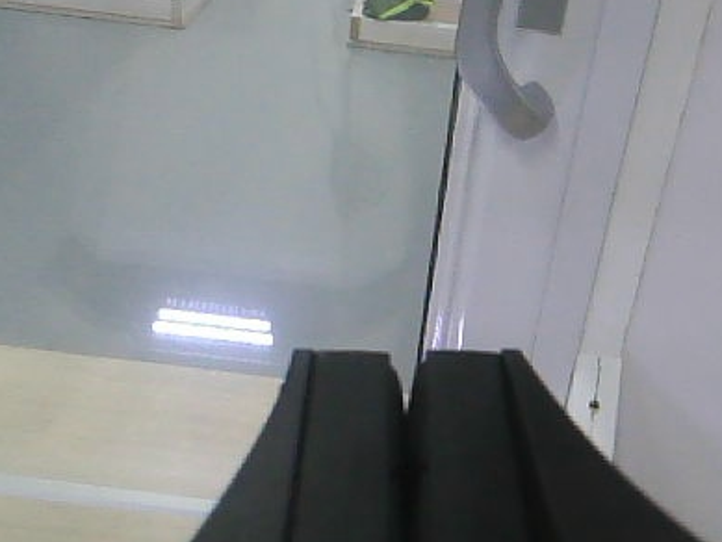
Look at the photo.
### Work out how far the surface at (x=578, y=106) is from the camera's viewpoint.
529 millimeters

### Give me the depth of the surface at (x=670, y=503).
705 millimeters

### I'd like the distance from the camera to the surface at (x=637, y=123).
540 millimeters

### How far off is the surface at (x=663, y=41) from whoever took this picture?
511 millimeters

### depth check: the surface at (x=600, y=459) beyond the surface at (x=357, y=32)?
Nope

### Depth to the surface at (x=461, y=195), please.
567 millimeters

